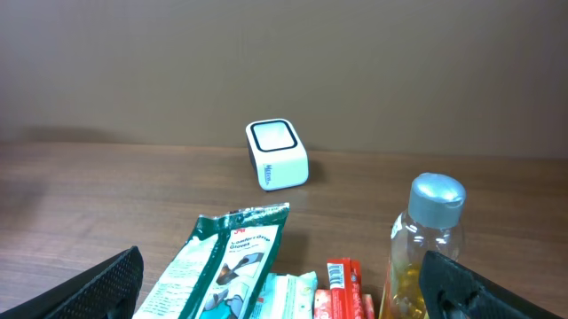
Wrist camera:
Is the surface at column 19, row 165 or the surface at column 191, row 296 the nearer one? -> The surface at column 191, row 296.
closest to cam between the surface at column 37, row 86 and the surface at column 470, row 121? -> The surface at column 470, row 121.
I need to know if the surface at column 272, row 136 is closer than 200 mm to the camera. (Y/N) -> N.
How far is the surface at column 435, row 115 from me, looking through this camera? -> 554 mm.
Please tell me the depth of the surface at column 499, row 105 as seen from the camera. -> 524 mm.
What is the true 3D distance from the surface at column 272, row 136 to the surface at column 37, row 86? -> 632 mm.
